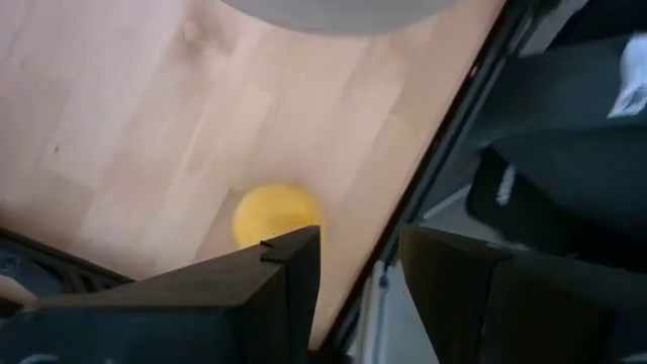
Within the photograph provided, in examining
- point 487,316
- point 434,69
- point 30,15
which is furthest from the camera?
point 434,69

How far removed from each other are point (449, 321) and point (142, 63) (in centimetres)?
28.0

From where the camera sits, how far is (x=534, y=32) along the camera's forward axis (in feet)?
0.95

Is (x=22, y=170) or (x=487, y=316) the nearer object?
(x=487, y=316)

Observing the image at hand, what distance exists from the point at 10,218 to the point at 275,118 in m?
0.22

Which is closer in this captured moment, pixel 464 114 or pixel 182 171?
pixel 182 171

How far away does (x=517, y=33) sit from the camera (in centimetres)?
28.9

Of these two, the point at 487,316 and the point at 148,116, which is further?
the point at 148,116

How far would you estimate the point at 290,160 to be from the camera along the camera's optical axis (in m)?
0.29

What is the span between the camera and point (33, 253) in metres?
0.25

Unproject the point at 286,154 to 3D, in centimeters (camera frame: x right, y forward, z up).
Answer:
(-3.5, 29.1, 2.6)

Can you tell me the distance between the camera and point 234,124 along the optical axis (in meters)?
0.28

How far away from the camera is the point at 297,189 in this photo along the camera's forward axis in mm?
296

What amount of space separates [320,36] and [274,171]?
0.404ft

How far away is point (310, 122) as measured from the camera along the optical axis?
292 mm

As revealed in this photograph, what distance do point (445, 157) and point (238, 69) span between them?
0.21 meters

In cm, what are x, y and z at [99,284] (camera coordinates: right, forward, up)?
(-18.5, 26.4, -8.2)

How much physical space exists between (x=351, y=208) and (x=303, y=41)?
0.15m

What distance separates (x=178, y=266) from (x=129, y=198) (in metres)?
0.07

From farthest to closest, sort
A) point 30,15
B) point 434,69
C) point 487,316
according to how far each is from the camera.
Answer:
point 434,69, point 30,15, point 487,316

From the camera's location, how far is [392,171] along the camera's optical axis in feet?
1.04

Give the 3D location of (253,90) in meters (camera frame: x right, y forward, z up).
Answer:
(-0.062, 0.276, 0.079)

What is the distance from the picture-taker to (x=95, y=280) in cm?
26.4
